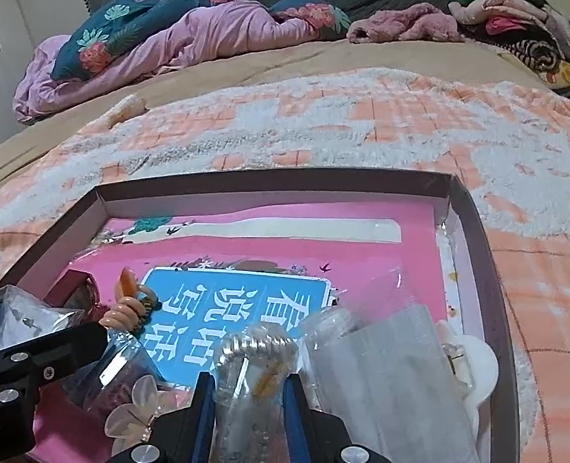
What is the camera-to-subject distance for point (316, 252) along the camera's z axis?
234 millimetres

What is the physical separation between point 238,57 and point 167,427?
1.391 metres

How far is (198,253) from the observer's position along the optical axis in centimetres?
24.6

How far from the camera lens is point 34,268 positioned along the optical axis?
23.5cm

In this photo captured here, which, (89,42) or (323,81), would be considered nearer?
(323,81)

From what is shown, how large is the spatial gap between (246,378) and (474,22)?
1718 mm

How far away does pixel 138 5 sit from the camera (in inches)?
50.52

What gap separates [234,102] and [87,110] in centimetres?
78.2

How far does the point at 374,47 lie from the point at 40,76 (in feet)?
4.548

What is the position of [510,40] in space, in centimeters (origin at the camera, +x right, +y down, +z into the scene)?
(89.6, -79.4, 109.4)

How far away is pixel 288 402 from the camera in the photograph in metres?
0.098

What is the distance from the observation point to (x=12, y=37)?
189.8 centimetres

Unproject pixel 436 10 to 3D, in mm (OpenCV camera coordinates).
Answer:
(650, -955, 1242)

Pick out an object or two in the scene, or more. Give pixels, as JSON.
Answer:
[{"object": "silver bracelet", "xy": [251, 409]}, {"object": "clear flower hair clip", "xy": [135, 415]}]

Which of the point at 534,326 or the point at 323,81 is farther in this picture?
the point at 323,81

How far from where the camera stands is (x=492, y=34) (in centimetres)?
116.4

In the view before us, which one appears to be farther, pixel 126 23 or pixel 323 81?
pixel 126 23

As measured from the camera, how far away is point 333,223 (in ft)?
0.839
